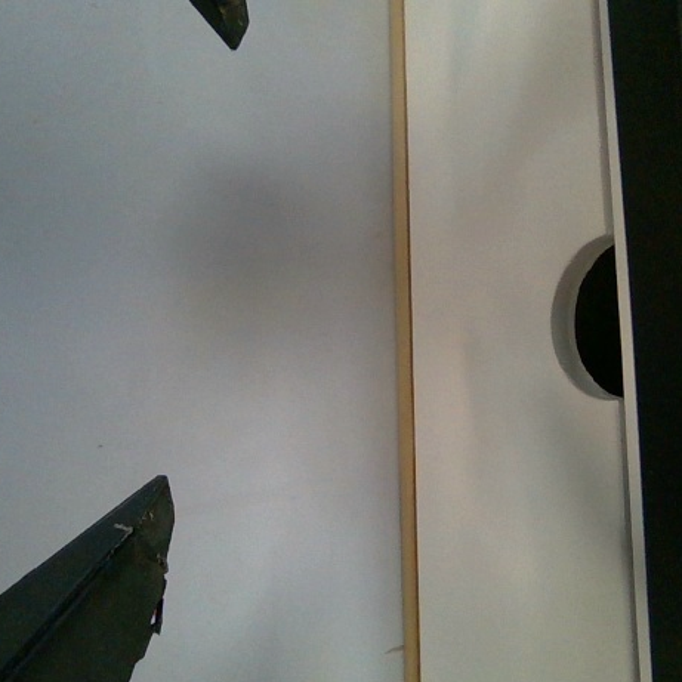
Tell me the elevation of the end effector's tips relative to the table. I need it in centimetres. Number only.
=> 12.7
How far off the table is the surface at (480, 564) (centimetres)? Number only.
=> 5.8
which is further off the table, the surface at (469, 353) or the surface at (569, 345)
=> surface at (569, 345)
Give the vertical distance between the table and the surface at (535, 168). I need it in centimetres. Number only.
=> 9.5
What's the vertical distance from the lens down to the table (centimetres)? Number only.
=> 21.8
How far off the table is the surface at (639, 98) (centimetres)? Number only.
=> 15.4
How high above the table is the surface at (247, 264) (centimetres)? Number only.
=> 0.0
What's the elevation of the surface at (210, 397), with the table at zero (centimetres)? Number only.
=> 0.0
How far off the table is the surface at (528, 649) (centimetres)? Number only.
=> 8.1
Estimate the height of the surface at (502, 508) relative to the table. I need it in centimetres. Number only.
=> 7.1
